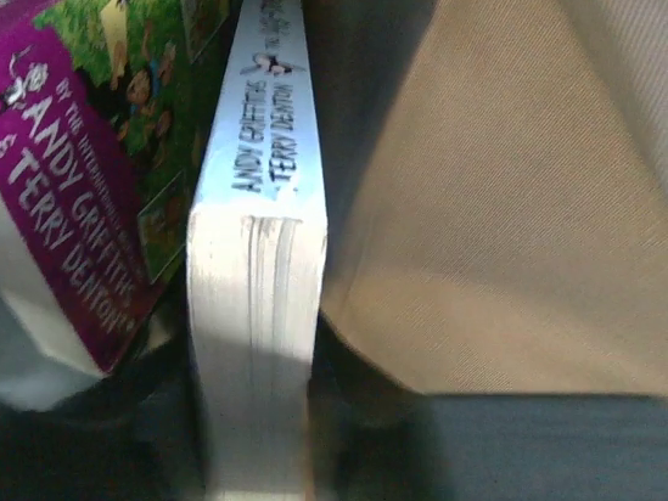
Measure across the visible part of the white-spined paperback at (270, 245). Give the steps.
Actual span ≈ 2.4 cm
Opposite edges: (186, 245), (326, 245)
Span in pixels = 326 − 186 = 140 px
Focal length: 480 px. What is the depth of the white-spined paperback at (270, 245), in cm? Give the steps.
Depth = focal length × actual span ÷ span in pixels = 480 × 2.4 ÷ 140 = 8.2 cm
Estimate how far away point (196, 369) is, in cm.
9.4
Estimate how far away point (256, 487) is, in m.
0.11
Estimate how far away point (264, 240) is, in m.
0.08
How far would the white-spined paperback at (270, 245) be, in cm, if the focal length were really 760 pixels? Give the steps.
Depth = focal length × actual span ÷ span in pixels = 760 × 2.4 ÷ 140 = 13.0 cm
